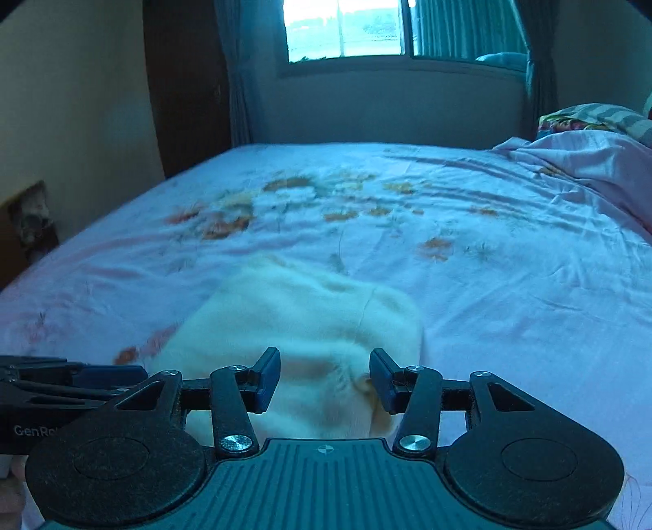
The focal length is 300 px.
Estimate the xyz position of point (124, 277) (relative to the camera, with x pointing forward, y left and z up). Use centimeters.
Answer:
(41.9, 32.7, 0.6)

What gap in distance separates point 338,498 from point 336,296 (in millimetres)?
245

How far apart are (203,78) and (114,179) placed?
110.4 cm

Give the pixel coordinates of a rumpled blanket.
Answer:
(590,162)

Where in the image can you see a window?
[342,29]

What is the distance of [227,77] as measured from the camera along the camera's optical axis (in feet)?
5.750

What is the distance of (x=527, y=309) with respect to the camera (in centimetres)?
27.4

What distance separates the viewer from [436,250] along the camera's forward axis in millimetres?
393

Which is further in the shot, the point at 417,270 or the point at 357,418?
the point at 417,270

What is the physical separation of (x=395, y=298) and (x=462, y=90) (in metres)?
1.804

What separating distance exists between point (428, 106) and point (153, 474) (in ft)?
6.476

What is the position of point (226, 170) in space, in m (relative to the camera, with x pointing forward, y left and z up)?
(0.953, 0.337, 0.380)

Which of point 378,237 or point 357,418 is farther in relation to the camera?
point 378,237

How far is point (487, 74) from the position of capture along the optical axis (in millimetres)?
1327

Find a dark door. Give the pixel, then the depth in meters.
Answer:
(188,82), 1.858 meters

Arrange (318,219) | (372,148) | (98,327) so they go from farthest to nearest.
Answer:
(372,148) > (318,219) > (98,327)

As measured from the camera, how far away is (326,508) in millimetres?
41

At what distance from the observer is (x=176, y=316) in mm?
325

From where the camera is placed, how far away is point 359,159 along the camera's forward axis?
0.901m

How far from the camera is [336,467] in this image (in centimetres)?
5.1
